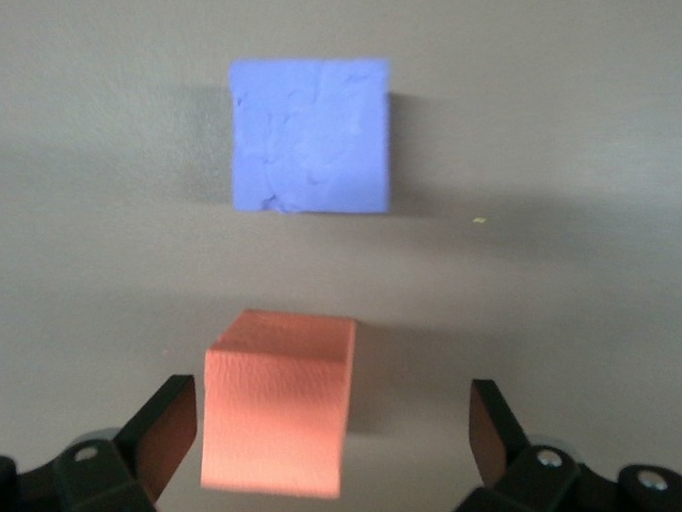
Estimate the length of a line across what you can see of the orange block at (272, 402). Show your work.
Physical span ≈ 6.0 cm
Edge pixels: (204, 397), (348, 409)
Span in the image = sqrt((348 - 204)^2 + (409 - 397)^2) = 144 px
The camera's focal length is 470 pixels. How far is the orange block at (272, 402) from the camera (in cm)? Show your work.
Depth = focal length * physical span / span in the image = 470 * 6.0 / 144 = 19.6 cm
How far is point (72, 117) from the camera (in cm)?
23.6
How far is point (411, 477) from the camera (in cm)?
25.9
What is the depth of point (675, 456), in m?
0.256
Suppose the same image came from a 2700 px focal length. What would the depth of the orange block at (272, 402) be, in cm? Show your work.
Depth = focal length * physical span / span in the image = 2700 * 6.0 / 144 = 112.5 cm
